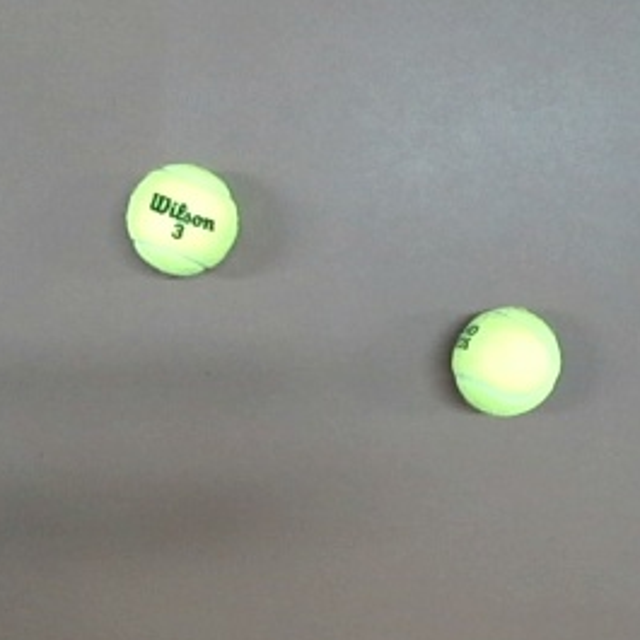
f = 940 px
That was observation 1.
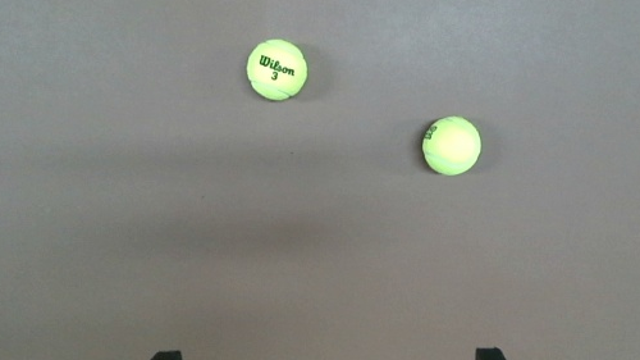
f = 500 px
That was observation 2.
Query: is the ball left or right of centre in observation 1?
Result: left
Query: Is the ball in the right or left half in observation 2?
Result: right
